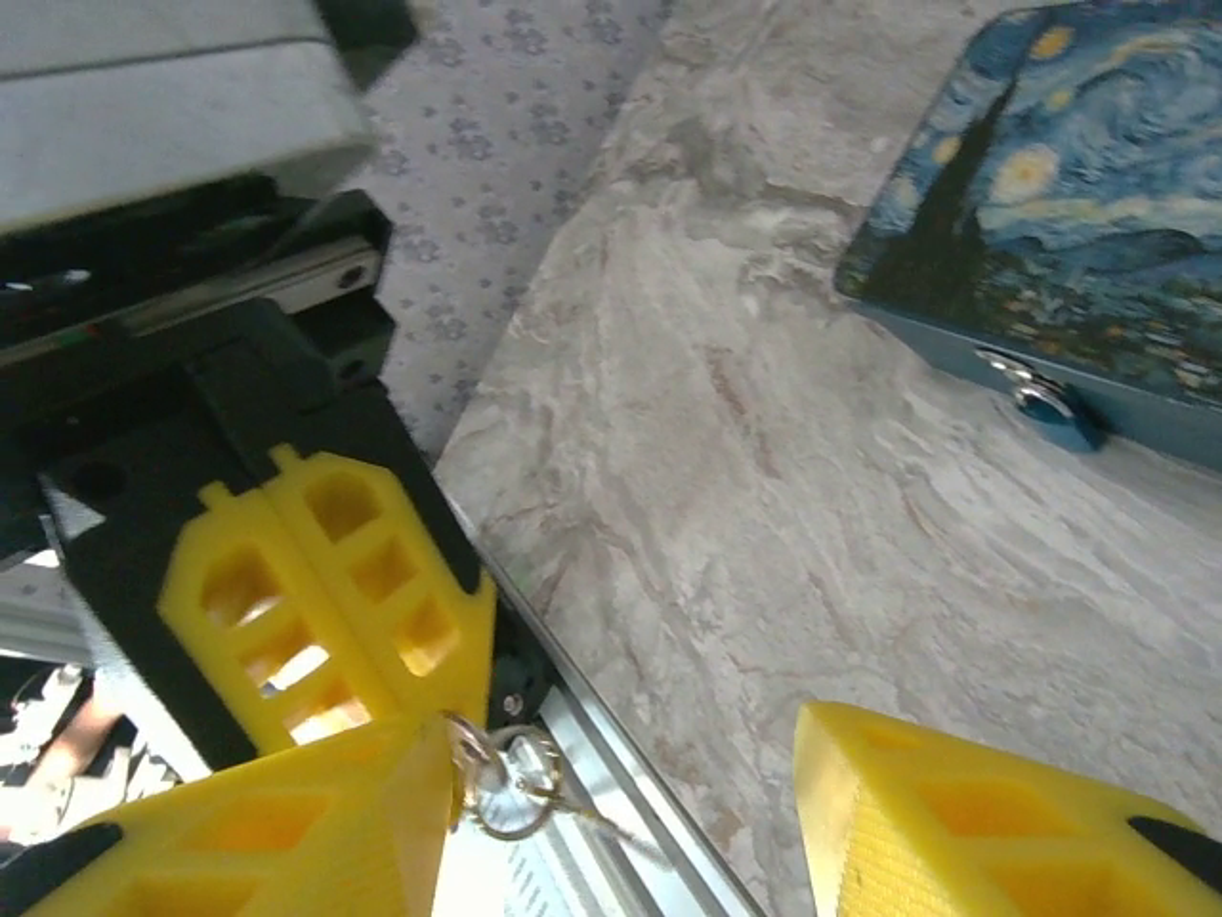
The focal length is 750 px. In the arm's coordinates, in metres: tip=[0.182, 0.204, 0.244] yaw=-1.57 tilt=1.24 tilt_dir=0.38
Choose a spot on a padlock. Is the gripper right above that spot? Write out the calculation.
Padlock: pixel (1039, 398)
Going straight down, the gripper lands at: (1197, 879)
Offset right in the image ≈ 0.024 m, after correcting for the viewing angle (in raw pixels, the point is left of the landing spot)
Offset up in the image ≈ 0.146 m
Image right, in the arm's axes = (cos(yaw), sin(yaw)) = (cos(-1.57), sin(-1.57)) = (0.001, -1.000)
Image up, in the arm's axes = (-sin(yaw), cos(yaw)) = (1.000, 0.001)
Move = offset right × image right + offset up × image up = 0.024 × (0.001, -1.000) + 0.146 × (1.000, 0.001) = (0.146, -0.024) m
Goal = tip + move = (0.182, 0.204) + (0.146, -0.024) = (0.328, 0.180) m
Distance to move = √(0.146² + (-0.024)²) = 0.148 m
Lined up (within 0.02 m)? 0.148 ≥ 0.02, so no
